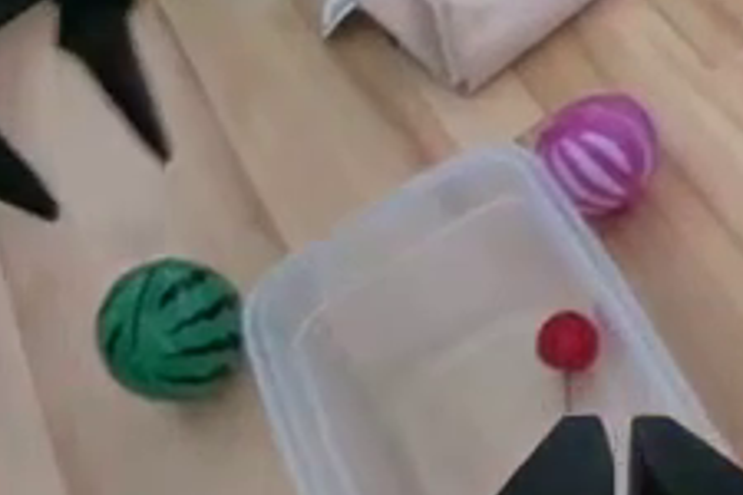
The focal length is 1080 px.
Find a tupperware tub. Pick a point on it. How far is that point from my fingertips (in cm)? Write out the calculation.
Where the fingertips would meet: at (634, 460), depth ≈ 10.9 cm
Tupperware tub: at (414, 397), depth ≈ 43.7 cm
Ahead = object depth - fingertip depth = 43.7 - 10.9 = 32.8 cm
Right of the fingertips ≈ -5.8 cm
Down from the fingertips ≈ 3.0 cm
Distance = √(ahead² + right² + down²) = √(32.8² + (-5.8)² + 3.0²) = 33.4 cm
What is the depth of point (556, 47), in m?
0.512
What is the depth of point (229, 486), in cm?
44.5
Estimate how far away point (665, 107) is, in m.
0.475
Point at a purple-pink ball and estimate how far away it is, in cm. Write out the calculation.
Location: (596, 146)
Edges: (572, 102), (636, 199)
Apparent size = √((636 - 572)² + (199 - 102)²) = 116 px
Physical size ≈ 4.6 cm
Distance = focal length · physical size / apparent size = 1080 · 4.6 / 116 = 42.8 cm
